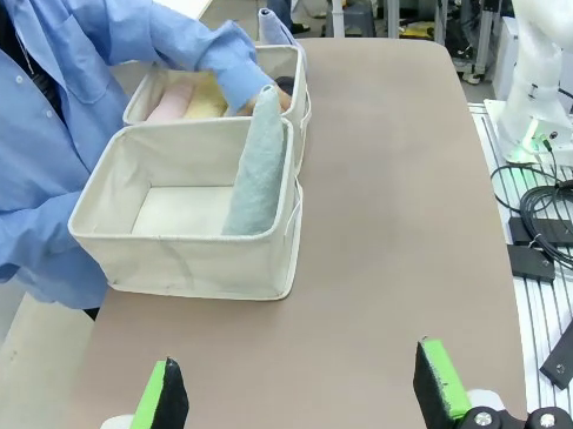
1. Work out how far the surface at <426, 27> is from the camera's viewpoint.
Approx. 2397mm
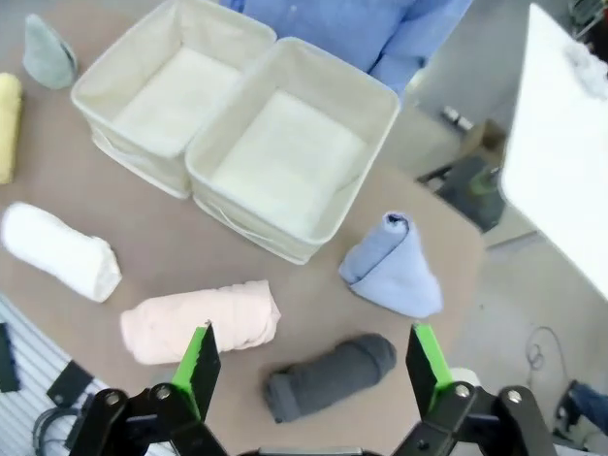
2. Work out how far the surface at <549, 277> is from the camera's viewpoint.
Approx. 1863mm
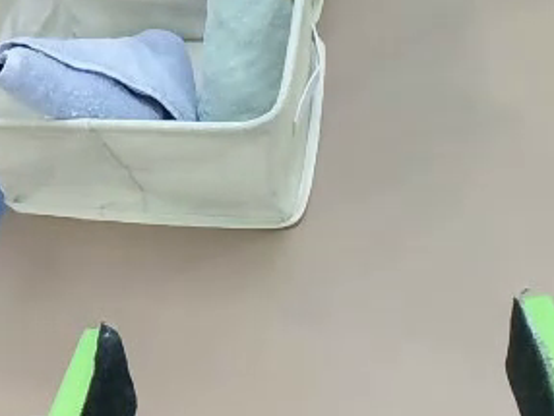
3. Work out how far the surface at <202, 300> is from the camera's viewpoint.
Approx. 554mm
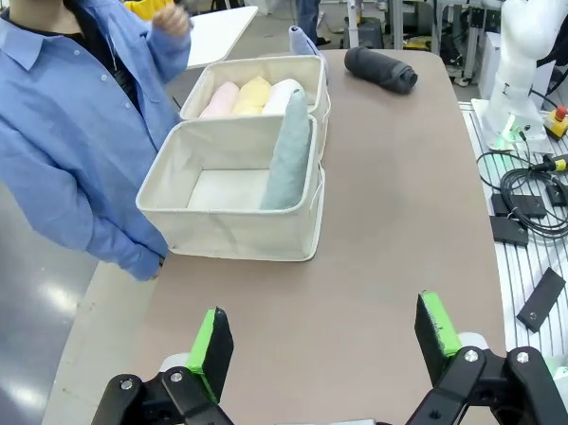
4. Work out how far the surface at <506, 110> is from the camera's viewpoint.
Approx. 782mm
